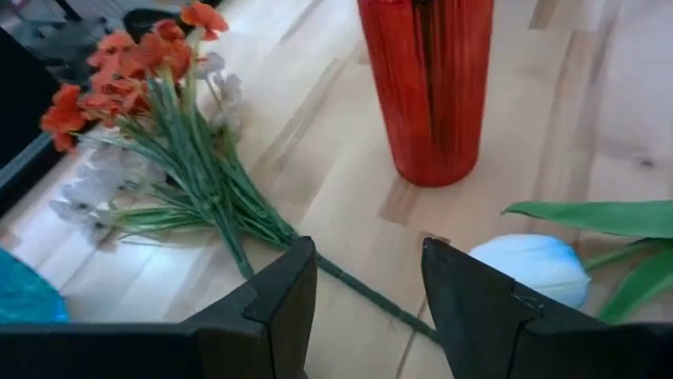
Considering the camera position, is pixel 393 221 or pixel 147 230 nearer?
pixel 393 221

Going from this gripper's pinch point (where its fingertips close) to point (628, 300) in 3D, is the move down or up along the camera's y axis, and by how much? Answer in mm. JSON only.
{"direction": "down", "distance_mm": 25}

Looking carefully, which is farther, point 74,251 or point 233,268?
point 74,251

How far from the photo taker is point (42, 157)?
315 millimetres

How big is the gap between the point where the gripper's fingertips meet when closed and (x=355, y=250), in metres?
0.082

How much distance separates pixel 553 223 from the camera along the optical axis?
0.169 m

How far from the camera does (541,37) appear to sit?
0.244 m

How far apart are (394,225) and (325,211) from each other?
4.4 centimetres

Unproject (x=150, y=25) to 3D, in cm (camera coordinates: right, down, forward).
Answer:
(-21.6, -19.1, 38.5)

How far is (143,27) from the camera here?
386 millimetres

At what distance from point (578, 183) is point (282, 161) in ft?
0.590

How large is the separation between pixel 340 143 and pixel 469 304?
0.175 m

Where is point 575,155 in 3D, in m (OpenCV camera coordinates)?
(0.130, -0.021, 0.186)

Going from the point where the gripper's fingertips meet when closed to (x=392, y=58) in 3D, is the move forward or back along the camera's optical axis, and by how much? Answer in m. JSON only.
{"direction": "forward", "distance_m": 0.033}

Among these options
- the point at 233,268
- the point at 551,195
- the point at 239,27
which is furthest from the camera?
the point at 239,27

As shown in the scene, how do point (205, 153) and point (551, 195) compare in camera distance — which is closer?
point (551, 195)

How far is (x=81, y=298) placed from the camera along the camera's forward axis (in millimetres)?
223

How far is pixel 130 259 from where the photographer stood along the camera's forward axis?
23.0 centimetres

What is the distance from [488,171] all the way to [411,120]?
63 millimetres

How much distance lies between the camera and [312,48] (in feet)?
1.023

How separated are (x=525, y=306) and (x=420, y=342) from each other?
10.4 centimetres

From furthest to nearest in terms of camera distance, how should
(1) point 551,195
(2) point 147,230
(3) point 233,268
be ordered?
(2) point 147,230 → (3) point 233,268 → (1) point 551,195

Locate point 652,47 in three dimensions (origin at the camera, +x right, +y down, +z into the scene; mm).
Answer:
(197, -91, 213)

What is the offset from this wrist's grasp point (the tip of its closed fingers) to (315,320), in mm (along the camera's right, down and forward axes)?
(-22, 46, 65)

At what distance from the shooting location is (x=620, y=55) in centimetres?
21.6

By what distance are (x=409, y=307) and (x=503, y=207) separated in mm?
73

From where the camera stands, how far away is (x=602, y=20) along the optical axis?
0.237 meters
